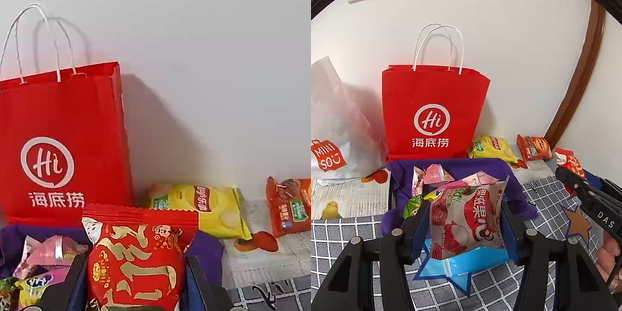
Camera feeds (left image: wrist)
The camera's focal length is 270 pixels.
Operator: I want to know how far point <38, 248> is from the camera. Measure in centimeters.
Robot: 33.5
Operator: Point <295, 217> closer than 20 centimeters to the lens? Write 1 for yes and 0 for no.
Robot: 0
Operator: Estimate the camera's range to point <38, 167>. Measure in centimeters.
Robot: 36.5
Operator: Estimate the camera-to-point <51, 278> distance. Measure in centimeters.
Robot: 27.5
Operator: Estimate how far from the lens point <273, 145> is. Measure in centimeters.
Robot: 47.8
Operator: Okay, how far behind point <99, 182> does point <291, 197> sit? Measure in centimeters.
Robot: 7.6
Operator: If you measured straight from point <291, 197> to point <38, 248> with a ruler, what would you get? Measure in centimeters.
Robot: 43.9
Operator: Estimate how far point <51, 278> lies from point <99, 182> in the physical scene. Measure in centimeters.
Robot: 15.0
